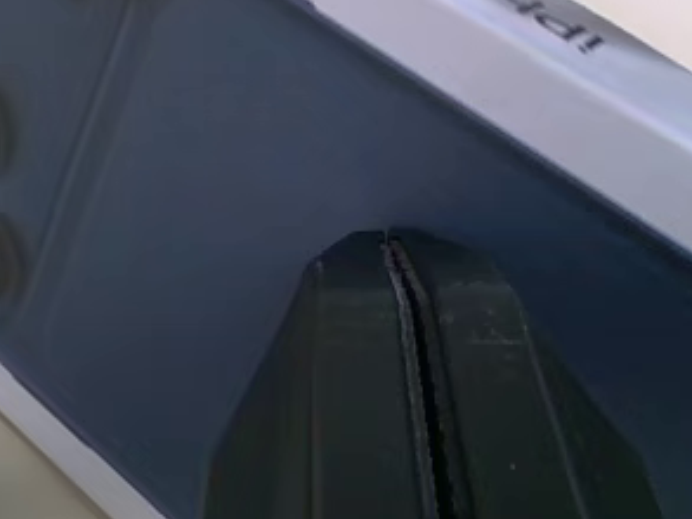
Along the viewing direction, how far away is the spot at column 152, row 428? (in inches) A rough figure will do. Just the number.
5

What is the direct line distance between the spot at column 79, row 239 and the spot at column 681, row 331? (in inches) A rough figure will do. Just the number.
3

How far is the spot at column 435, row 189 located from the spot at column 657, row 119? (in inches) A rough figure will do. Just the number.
1

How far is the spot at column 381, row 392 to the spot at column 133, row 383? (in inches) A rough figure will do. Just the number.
3

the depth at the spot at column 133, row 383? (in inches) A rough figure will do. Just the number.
5

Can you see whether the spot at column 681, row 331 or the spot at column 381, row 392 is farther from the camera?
spot at column 681, row 331

